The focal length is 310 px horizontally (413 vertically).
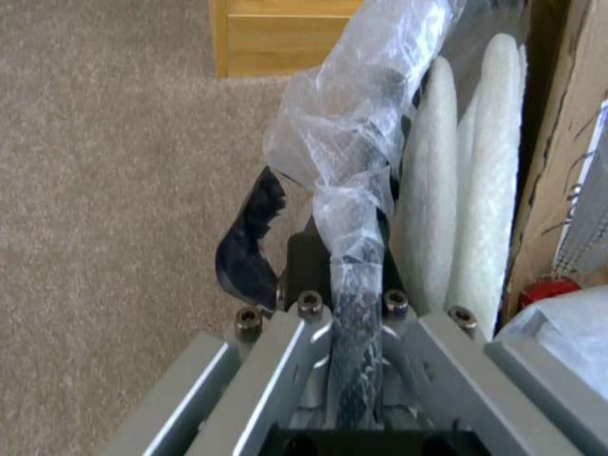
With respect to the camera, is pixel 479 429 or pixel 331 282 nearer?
pixel 479 429

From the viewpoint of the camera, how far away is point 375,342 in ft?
0.307

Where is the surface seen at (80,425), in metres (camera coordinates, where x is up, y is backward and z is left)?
(-0.161, -0.335, 0.245)

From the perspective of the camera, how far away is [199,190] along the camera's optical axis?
42.4cm

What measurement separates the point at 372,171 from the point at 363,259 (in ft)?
0.083

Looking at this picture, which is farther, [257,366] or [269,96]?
[269,96]

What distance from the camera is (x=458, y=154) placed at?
115 mm

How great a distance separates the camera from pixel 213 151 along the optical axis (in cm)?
44.2

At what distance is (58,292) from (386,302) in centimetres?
40.9

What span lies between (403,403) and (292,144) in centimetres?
7.9

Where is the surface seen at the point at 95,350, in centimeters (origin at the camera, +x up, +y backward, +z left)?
(-10.4, -35.4, 24.0)

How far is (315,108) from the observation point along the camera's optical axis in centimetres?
12.2

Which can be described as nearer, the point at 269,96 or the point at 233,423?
the point at 233,423

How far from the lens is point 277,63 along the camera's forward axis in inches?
18.45

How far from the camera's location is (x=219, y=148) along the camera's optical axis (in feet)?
1.461

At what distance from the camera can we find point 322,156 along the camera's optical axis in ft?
0.375

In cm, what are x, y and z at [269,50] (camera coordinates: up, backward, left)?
(19.7, -44.5, 4.8)

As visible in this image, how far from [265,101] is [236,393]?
452 mm

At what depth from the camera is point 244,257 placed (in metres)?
0.135

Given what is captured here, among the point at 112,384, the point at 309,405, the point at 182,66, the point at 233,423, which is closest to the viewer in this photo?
the point at 233,423

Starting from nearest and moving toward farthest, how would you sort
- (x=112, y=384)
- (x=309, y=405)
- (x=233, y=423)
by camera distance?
(x=233, y=423) < (x=309, y=405) < (x=112, y=384)

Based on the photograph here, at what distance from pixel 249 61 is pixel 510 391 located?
0.465m

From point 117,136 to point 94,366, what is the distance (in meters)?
0.225
